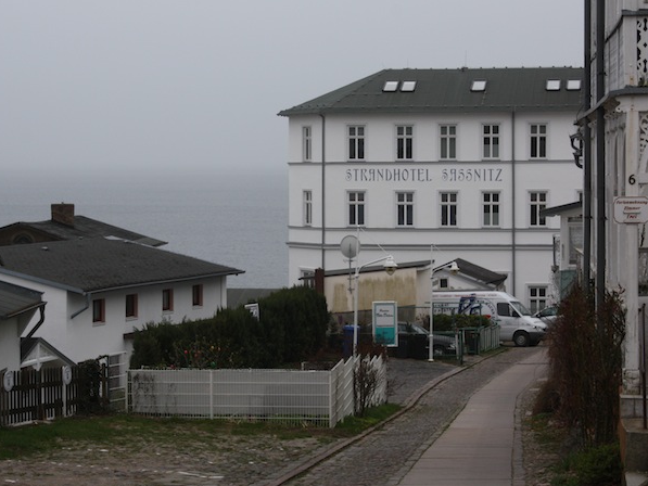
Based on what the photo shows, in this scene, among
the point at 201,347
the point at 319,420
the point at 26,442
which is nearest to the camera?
the point at 26,442

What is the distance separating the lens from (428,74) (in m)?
73.5

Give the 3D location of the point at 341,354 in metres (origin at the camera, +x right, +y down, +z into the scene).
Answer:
(0.57, 3.66, 44.29)

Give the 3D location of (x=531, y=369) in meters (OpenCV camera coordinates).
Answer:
(6.21, 3.79, 40.45)

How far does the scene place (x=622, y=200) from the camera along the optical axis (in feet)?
48.9

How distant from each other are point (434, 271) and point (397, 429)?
38.5m

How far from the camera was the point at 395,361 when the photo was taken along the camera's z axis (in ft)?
144

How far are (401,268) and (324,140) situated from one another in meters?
18.9

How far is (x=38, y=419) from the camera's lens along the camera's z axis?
23850mm

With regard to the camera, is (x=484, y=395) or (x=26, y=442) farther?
(x=484, y=395)

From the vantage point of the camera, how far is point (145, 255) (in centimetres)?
4880

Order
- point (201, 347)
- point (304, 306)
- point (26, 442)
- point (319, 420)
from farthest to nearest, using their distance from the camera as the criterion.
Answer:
point (304, 306), point (201, 347), point (319, 420), point (26, 442)

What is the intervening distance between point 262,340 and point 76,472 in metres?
19.8

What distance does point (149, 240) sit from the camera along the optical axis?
71.1 m

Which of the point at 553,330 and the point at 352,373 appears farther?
the point at 352,373

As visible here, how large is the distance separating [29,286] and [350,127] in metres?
33.7

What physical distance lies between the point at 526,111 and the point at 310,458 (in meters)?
51.0

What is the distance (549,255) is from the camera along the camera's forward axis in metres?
68.7

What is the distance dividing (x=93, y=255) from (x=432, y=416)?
69.4ft

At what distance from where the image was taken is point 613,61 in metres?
16.1

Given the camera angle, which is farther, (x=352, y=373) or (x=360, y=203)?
(x=360, y=203)

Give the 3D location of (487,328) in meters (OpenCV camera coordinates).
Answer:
(6.11, 3.17, 50.29)

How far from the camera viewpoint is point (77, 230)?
212 feet
